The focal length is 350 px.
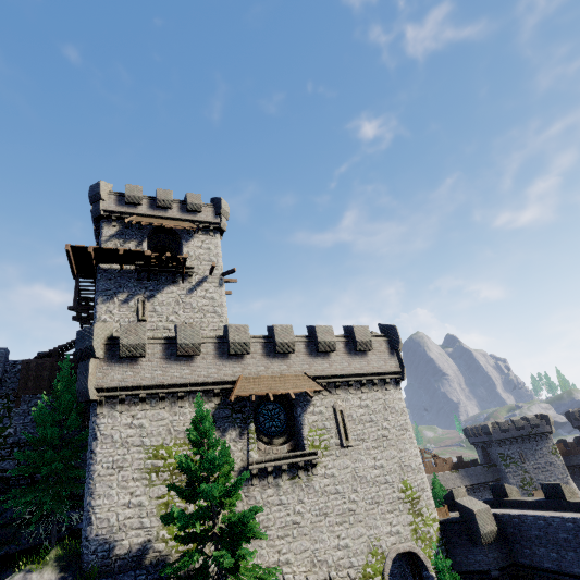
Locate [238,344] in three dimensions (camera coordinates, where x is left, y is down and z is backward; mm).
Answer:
(3138, 3355, -20667)

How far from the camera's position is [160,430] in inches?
690

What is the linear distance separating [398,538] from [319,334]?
12.6 meters

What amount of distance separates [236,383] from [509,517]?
1806 centimetres

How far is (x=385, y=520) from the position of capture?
64.9ft

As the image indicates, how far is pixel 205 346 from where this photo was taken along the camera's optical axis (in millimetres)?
20278

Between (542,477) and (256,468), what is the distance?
64421 mm

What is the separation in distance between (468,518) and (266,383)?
571 inches

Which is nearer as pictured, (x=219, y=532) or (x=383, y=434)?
(x=219, y=532)

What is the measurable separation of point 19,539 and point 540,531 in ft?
99.1

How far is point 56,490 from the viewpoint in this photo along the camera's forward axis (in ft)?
66.8

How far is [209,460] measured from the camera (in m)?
13.7

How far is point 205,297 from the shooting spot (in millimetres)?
28339

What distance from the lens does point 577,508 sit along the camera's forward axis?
69.0 ft

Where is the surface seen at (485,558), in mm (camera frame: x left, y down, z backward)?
(-11248, 15584, -19772)

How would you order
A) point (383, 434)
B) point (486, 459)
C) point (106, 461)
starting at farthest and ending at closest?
point (486, 459), point (383, 434), point (106, 461)

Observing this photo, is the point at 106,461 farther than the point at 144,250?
No

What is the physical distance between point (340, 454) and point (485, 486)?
56.4 m

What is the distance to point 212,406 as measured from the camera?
19.1m

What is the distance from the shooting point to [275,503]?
1796cm

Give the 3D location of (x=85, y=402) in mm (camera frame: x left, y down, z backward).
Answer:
(10480, 5772, -16939)

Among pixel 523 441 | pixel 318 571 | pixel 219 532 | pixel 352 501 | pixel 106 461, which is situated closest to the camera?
pixel 219 532

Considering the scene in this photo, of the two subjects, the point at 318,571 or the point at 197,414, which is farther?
the point at 318,571
